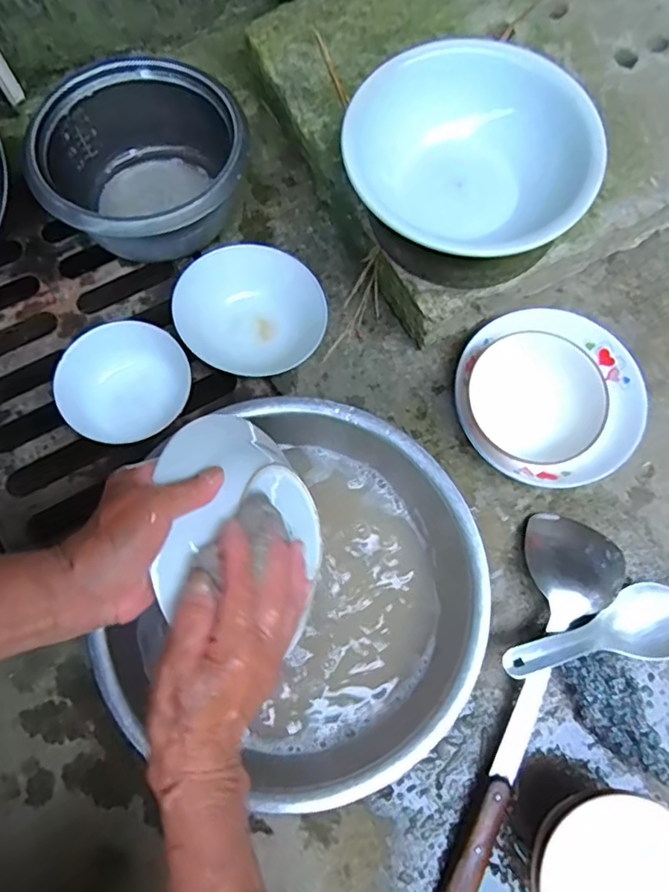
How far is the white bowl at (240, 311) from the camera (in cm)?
60.8
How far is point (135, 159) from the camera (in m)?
0.570
